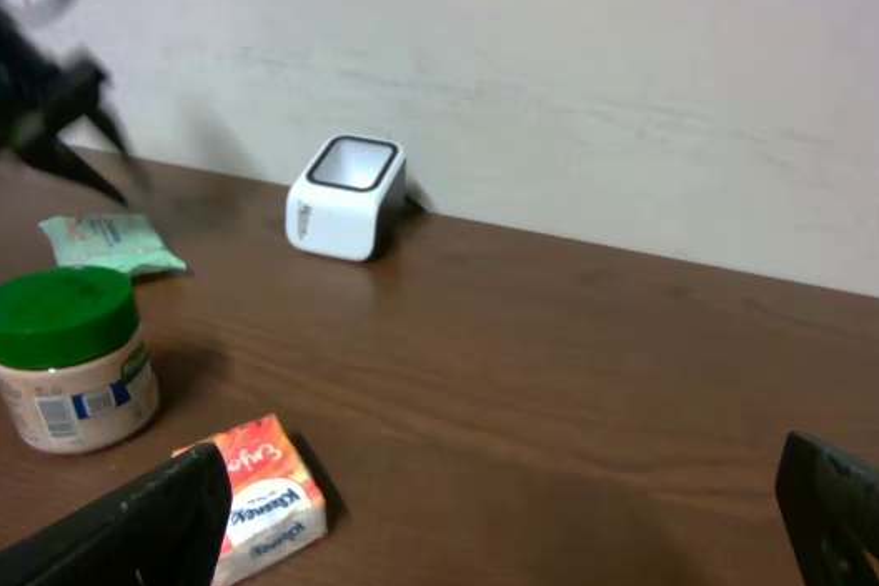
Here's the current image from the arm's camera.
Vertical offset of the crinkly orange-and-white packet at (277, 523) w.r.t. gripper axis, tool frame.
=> Should be 120 mm down.
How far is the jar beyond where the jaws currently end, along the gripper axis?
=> 147 mm or so.
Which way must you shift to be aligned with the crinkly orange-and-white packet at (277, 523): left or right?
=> Left, judging by the image.
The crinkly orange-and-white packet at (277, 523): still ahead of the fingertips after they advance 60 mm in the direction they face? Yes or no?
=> yes
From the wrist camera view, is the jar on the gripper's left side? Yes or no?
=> yes
